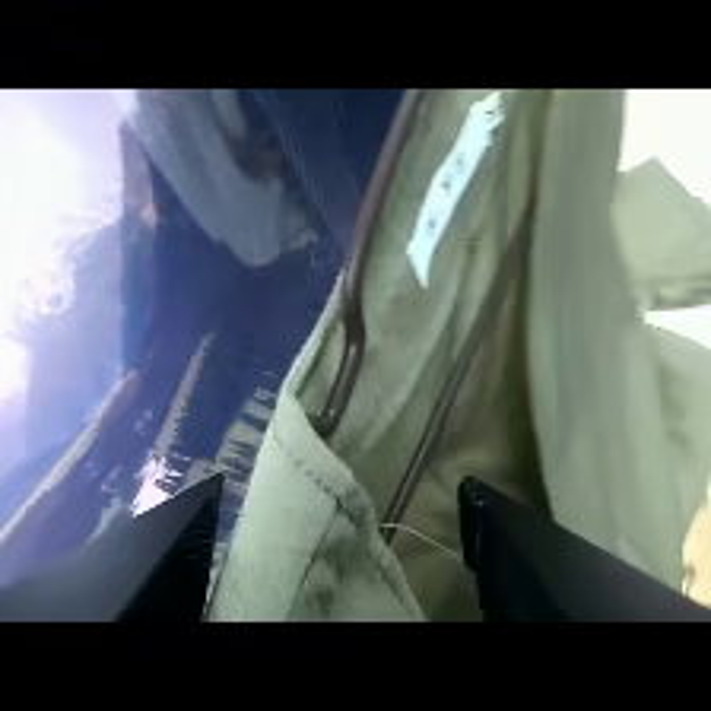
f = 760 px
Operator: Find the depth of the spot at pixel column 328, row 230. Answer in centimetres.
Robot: 65.3 centimetres
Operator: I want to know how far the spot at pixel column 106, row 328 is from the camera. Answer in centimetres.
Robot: 62.4 centimetres
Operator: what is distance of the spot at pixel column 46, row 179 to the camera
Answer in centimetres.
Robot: 73.4 centimetres
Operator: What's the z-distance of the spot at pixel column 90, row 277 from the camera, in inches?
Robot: 25.9 inches
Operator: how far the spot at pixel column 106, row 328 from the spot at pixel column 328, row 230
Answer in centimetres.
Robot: 20.3 centimetres
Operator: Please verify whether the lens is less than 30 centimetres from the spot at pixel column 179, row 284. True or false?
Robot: false
